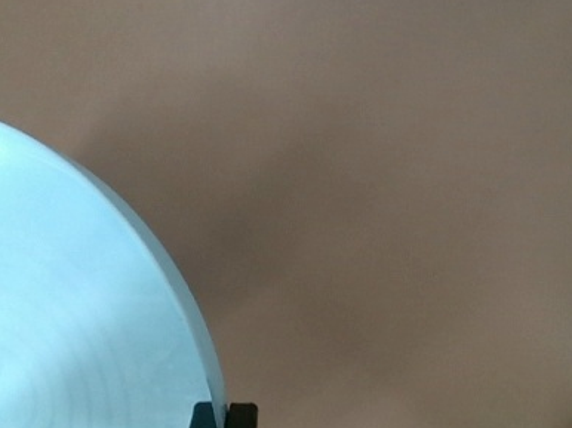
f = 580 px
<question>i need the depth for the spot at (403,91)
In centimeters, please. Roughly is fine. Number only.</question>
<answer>48</answer>
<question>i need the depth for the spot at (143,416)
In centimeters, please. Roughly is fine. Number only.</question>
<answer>17</answer>
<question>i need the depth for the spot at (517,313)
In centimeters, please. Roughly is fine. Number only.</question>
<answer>56</answer>
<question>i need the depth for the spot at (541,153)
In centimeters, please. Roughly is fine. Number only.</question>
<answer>51</answer>
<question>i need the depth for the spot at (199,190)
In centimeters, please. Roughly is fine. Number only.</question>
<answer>51</answer>
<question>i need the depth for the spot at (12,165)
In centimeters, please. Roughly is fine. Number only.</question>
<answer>17</answer>
